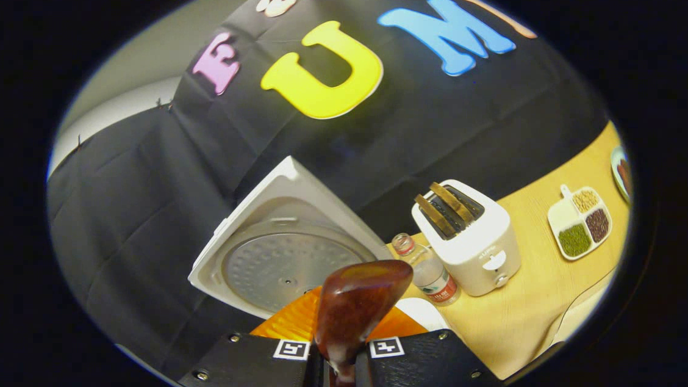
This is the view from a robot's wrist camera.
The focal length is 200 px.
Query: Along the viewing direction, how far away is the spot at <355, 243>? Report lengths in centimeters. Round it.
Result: It's roughly 18 centimeters from the lens.
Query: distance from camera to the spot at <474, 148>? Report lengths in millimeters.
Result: It's roughly 427 millimeters from the lens.
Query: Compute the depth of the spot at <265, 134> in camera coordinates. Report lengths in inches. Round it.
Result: The camera is 23 inches from the spot at <265, 134>.
